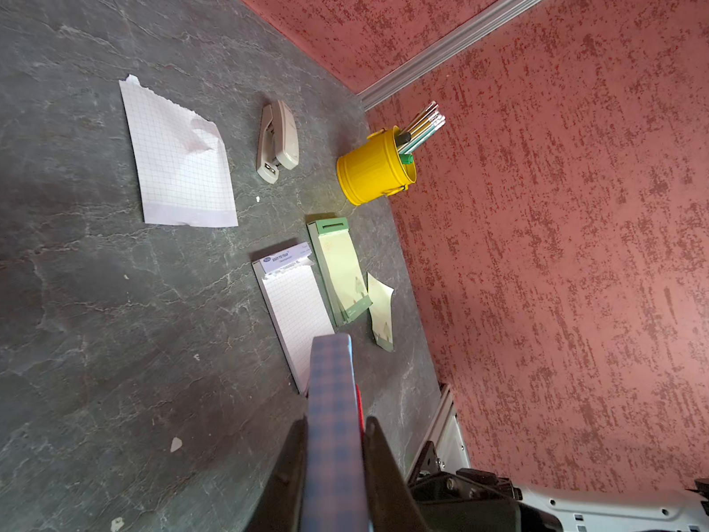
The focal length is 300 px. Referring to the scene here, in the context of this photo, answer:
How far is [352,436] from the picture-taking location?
0.084 m

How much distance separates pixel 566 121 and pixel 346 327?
1.955ft

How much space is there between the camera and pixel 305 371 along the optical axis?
1.127 feet

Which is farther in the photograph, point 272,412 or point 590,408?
point 590,408

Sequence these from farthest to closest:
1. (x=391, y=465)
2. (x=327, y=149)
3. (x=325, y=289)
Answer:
(x=327, y=149) > (x=325, y=289) > (x=391, y=465)

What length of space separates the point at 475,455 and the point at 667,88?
0.810 m

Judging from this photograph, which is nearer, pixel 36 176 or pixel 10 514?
pixel 10 514

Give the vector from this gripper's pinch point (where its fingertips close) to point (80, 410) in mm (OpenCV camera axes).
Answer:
(-161, 33, 76)

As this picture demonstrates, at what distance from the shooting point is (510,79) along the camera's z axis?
66.8cm

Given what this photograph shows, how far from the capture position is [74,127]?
0.202m

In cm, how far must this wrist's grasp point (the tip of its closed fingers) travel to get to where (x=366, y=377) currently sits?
38.7

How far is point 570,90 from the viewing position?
0.626 meters

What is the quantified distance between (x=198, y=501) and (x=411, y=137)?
1.692ft

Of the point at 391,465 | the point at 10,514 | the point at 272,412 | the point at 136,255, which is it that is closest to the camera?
the point at 391,465

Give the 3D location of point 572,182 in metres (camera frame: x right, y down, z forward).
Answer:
(0.439, -0.158, 0.638)

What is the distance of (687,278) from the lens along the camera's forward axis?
0.580 m

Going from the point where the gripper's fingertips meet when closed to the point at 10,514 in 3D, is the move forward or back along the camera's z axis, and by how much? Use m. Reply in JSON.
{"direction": "forward", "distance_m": 0.045}

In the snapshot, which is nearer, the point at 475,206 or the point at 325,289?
the point at 325,289

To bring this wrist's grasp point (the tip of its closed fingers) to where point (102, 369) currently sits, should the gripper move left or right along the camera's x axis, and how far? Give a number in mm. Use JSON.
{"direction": "left", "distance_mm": 159}

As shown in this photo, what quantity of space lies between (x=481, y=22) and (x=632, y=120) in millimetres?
345

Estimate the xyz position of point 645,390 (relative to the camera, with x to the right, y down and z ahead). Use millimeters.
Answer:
(559, 225, 619)

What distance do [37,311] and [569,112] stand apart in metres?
0.834

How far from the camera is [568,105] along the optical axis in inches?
24.77

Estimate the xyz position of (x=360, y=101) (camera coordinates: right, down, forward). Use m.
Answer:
(0.012, -0.383, 0.743)

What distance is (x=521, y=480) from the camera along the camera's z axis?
73.3 centimetres

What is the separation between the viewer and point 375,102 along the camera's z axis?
0.792 m

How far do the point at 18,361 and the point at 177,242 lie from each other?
124mm
